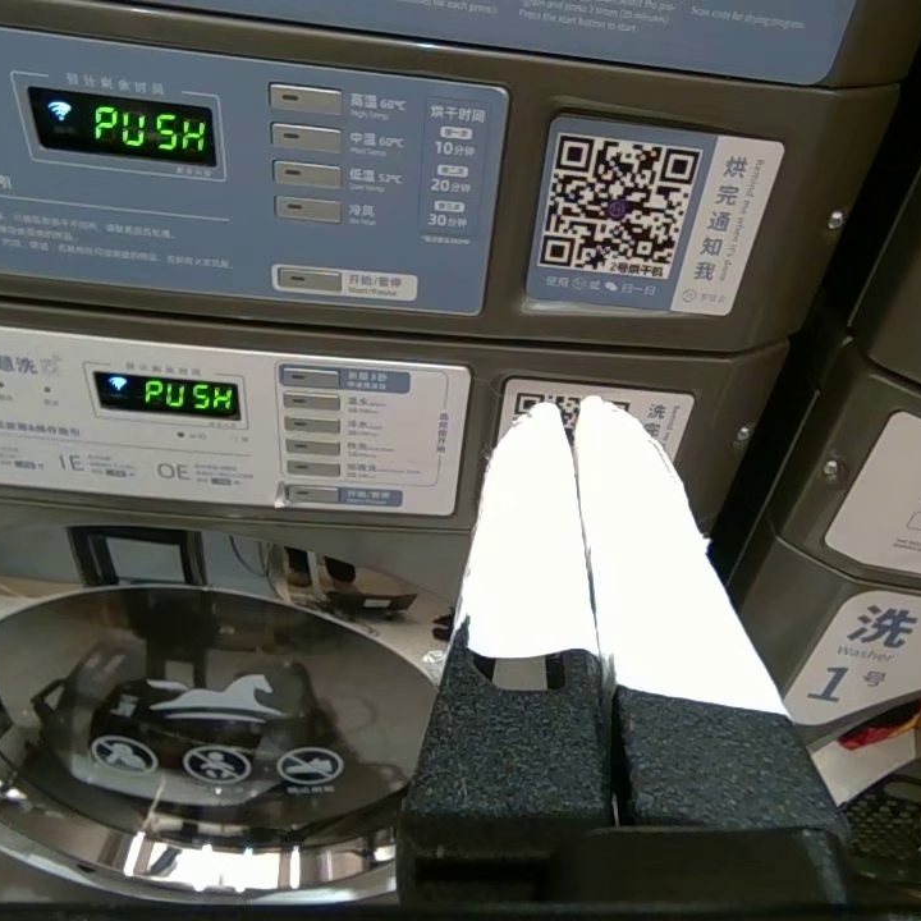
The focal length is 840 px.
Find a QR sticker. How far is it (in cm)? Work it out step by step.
Position in the image: (621, 181)
Edge pixels: (549, 198), (686, 215)
Span in the image = sqrt((686 - 549)^2 + (215 - 198)^2) = 138 px
True span ≈ 6.1 cm
Distance = focal length * true span / span in the image = 840 * 6.1 / 138 = 37.1 cm
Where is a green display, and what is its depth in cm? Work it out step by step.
Position in the image: (86, 123)
Edge pixels: (33, 116), (214, 138)
Span in the image = sqrt((214 - 33)^2 + (138 - 116)^2) = 182 px
True span ≈ 7.0 cm
Distance = focal length * true span / span in the image = 840 * 7.0 / 182 = 32.3 cm
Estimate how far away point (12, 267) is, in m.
0.366
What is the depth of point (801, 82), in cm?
32.8
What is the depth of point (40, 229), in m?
0.354
